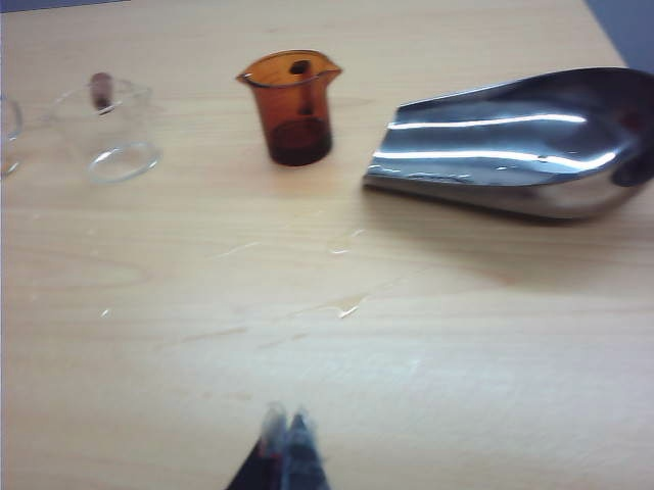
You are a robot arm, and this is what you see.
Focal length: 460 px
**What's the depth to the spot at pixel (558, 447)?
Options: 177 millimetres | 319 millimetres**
177 millimetres

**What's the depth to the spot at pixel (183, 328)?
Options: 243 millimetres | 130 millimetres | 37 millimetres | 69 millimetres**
243 millimetres

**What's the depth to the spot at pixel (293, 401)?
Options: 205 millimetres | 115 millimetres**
205 millimetres

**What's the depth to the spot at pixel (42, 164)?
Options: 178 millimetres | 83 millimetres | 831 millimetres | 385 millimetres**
385 millimetres

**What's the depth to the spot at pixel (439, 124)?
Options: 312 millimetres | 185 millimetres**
312 millimetres

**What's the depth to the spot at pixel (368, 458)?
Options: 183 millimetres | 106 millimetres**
183 millimetres

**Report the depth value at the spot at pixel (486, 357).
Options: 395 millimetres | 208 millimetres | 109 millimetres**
208 millimetres

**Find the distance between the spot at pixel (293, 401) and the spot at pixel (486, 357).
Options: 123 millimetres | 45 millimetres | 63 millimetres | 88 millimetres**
88 millimetres

